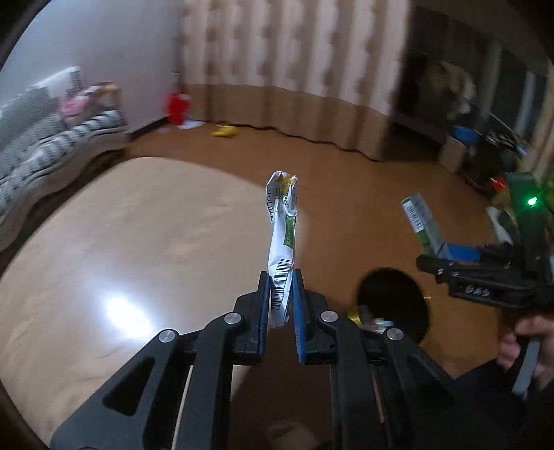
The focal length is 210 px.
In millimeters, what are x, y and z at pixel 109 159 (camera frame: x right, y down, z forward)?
(-889, -343, 826)

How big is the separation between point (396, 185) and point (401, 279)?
103.3 cm

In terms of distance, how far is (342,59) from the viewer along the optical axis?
3.702 feet

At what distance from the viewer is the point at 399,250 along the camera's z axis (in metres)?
0.878

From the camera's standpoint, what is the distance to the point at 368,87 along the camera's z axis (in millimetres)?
1207

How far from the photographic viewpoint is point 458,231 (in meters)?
1.036

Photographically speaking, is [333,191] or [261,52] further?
[261,52]

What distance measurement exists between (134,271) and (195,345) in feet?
0.746

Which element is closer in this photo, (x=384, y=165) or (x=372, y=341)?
(x=372, y=341)

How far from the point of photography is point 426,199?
1237 mm

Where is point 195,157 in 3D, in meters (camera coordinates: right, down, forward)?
(-0.565, -0.456, 1.332)

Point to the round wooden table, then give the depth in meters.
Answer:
(121,235), 0.268 meters

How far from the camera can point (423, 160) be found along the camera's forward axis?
1.787m

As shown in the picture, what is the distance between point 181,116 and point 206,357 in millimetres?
2335

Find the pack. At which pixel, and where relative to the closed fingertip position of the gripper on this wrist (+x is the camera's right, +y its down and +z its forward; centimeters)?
(421,222), offset (15.2, -3.7, 6.0)

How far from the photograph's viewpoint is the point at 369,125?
139.4cm

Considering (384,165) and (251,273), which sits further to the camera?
(384,165)

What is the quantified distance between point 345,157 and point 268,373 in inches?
59.66

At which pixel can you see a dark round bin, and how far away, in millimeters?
[398,298], 516 millimeters

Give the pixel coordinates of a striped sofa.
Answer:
[45,138]

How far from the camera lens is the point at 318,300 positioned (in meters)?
0.090
